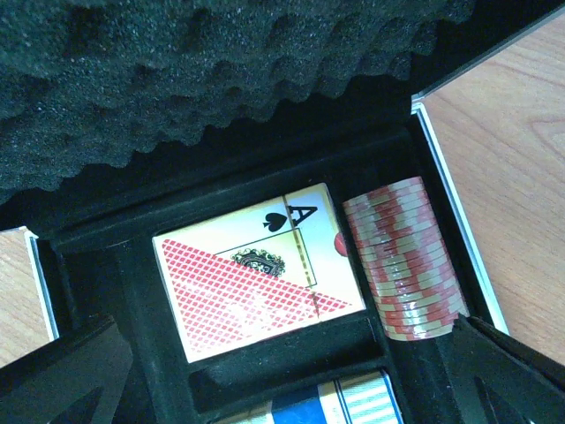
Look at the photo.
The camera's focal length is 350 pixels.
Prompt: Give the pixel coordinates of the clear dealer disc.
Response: I can't see the clear dealer disc here.

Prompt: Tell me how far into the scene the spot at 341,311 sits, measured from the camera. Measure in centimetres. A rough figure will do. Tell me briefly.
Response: Maybe 17 centimeters.

